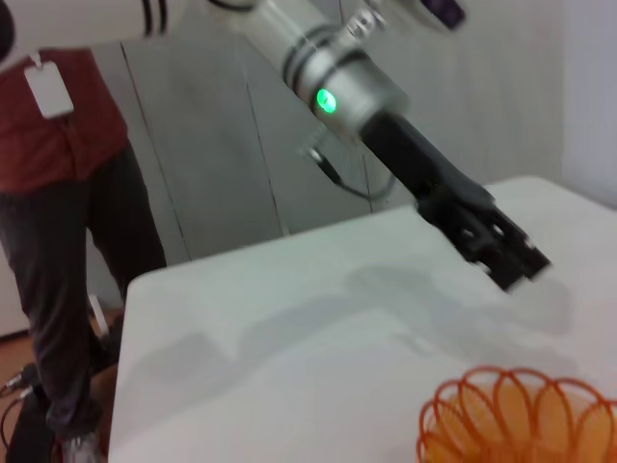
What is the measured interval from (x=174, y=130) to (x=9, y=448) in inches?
39.53

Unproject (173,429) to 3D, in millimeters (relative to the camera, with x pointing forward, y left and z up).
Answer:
(491, 118, -164)

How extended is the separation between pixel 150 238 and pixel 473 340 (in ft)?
3.61

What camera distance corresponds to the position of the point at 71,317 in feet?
4.38

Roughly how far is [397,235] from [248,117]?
1250 millimetres

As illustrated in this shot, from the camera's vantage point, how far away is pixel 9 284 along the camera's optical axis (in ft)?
7.05

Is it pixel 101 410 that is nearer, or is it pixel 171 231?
pixel 101 410

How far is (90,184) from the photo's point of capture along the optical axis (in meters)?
1.31

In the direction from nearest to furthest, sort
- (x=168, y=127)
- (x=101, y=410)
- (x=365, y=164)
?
(x=101, y=410) → (x=168, y=127) → (x=365, y=164)

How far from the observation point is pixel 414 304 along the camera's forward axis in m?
0.61

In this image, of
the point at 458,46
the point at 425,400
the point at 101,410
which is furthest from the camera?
the point at 101,410

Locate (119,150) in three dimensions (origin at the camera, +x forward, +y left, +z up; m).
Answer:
(1.334, 0.445, 0.187)

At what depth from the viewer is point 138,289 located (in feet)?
2.42

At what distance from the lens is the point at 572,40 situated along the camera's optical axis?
743 mm

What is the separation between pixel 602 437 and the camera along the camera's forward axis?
363 millimetres

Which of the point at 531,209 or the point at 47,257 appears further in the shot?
the point at 47,257

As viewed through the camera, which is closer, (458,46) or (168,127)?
(458,46)

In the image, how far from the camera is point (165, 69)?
177.4 centimetres

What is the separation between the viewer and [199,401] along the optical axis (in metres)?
0.52

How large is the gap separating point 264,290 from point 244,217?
138.9 cm

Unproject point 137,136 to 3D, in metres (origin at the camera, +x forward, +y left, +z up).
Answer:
(1.839, 0.557, 0.304)

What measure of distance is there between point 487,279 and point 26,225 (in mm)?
962

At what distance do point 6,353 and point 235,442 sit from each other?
1969 millimetres
